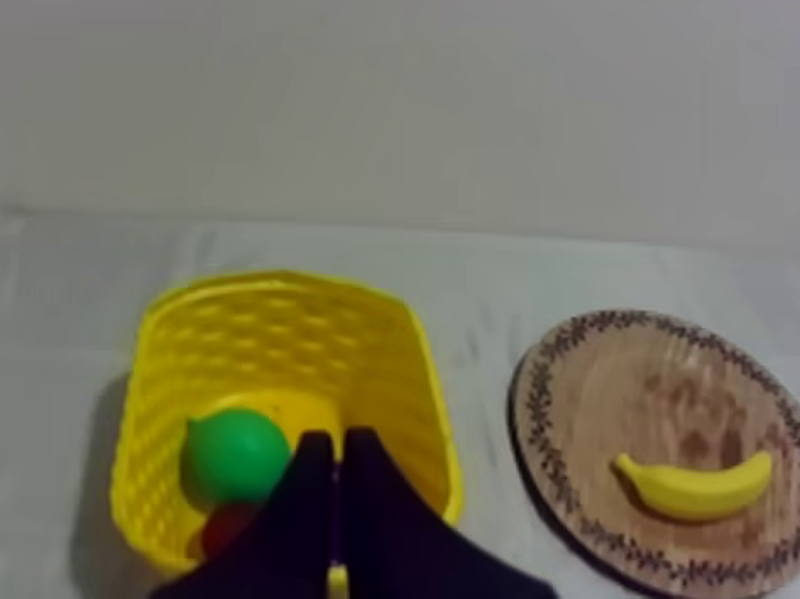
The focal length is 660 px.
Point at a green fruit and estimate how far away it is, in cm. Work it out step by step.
Pixel: (237, 452)
Edges: (236, 408), (240, 501)
Apparent size = sqrt((240 - 236)^2 + (501 - 408)^2) = 93 px
True size ≈ 6.2 cm
Distance = focal length * true size / apparent size = 660 * 6.2 / 93 = 44.0 cm
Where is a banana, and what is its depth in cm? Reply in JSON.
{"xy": [695, 496], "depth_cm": 41.8}
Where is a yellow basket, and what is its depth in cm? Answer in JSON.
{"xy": [296, 346], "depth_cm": 49.6}
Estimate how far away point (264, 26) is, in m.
0.58
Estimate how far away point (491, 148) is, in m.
0.66
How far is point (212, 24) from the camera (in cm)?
58.1
